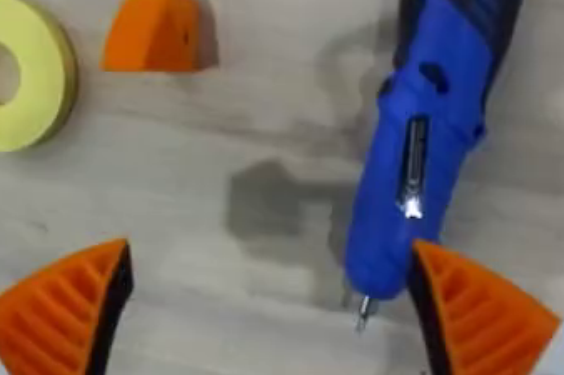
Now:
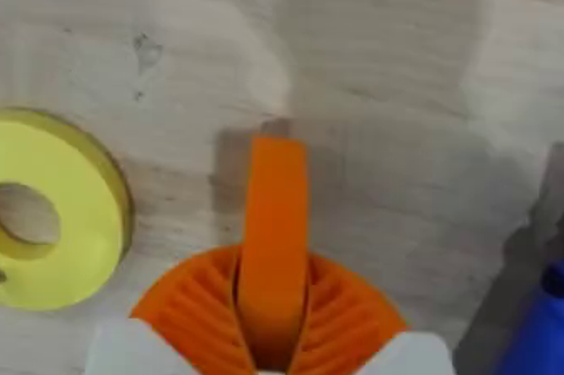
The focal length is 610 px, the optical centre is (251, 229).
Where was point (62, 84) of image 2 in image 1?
out of view
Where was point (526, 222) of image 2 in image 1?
[372, 62]
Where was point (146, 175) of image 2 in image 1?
[86, 42]
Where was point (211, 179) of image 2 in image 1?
hidden
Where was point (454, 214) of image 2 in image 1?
[317, 60]
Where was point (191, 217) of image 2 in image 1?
[119, 75]
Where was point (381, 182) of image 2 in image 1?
[257, 35]
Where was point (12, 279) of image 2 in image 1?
out of view
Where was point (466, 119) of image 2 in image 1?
out of view
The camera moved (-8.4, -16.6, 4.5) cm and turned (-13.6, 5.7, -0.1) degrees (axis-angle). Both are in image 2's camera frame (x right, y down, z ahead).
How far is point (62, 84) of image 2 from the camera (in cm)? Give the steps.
Same point in image 1: out of view, so can't triangulate
Estimated depth ≈ 24.5 cm
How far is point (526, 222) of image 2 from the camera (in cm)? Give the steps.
Same point in image 1: (372, 62)
Lens distortion: small
Corrected for the turn = (372, 62) rotated by (13.6, -5.7, 0.1) degrees = (319, -104)
Shift in y = -104 - 222 = -326 px
Pixels from centre = -104 - 229 = -333 px
Depth = (focal length · move down - pixels from centre · move ahead) / shift = (610 · (-16.6) - (-333) · 4.5) / (-326) = (-10126 - (-1498.5)) / (-326) = -8627.5 / (-326) = 26.5 cm
